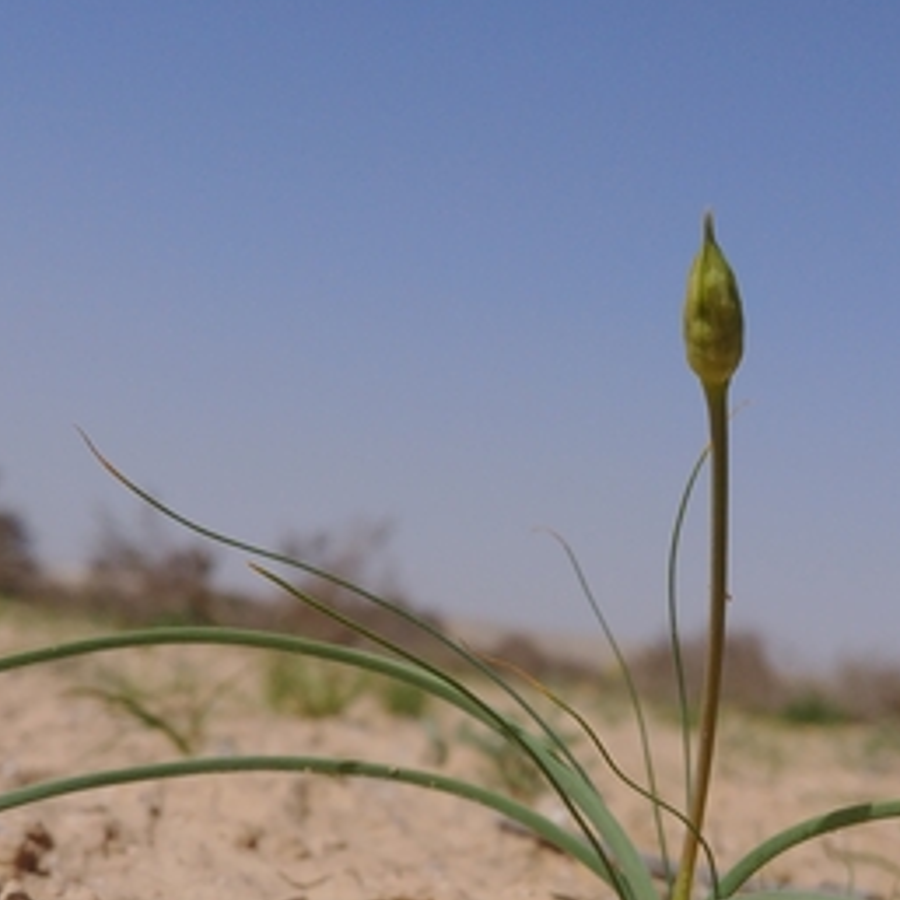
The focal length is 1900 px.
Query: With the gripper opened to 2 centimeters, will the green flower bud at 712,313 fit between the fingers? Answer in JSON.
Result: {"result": true}
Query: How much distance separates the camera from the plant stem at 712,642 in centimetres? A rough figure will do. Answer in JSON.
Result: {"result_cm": 28}
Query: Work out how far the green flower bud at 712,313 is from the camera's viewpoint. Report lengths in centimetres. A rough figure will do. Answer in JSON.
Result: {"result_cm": 26}
